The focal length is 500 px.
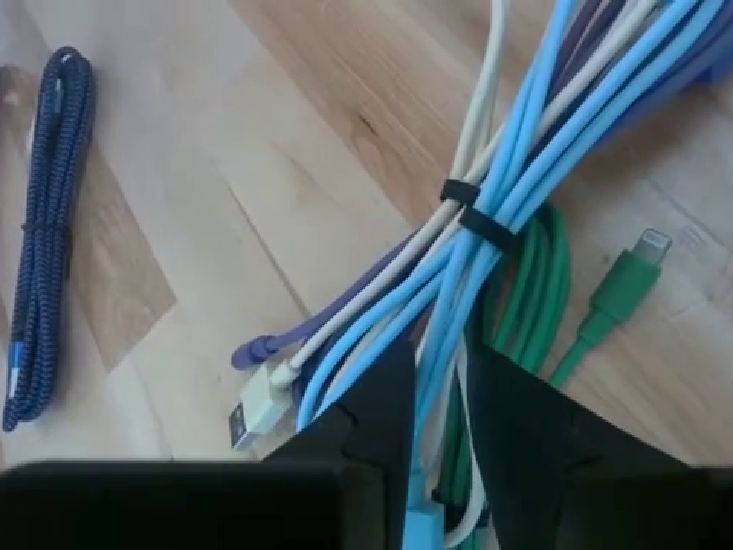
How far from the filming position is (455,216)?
0.354 feet

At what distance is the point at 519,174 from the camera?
10.1cm

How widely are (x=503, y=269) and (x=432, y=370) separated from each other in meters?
0.032

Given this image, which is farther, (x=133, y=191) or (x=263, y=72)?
(x=133, y=191)

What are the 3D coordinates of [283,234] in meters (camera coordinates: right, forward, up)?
(-0.027, 0.167, 0.013)

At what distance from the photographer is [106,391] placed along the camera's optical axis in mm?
198

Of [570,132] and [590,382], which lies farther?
[590,382]

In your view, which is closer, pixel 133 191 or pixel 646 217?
pixel 646 217

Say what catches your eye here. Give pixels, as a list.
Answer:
- green cable [600,312]

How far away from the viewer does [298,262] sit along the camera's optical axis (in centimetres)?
16.2

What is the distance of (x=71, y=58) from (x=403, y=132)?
163 millimetres

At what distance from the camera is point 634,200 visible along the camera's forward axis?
0.116 meters

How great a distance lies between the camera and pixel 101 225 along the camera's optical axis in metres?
0.214

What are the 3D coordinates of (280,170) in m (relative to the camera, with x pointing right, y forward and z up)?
(-0.029, 0.172, 0.036)

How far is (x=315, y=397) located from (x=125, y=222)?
0.419 feet

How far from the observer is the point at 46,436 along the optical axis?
0.694ft

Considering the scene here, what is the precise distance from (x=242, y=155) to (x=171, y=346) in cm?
7.4

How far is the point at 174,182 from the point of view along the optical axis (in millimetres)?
196
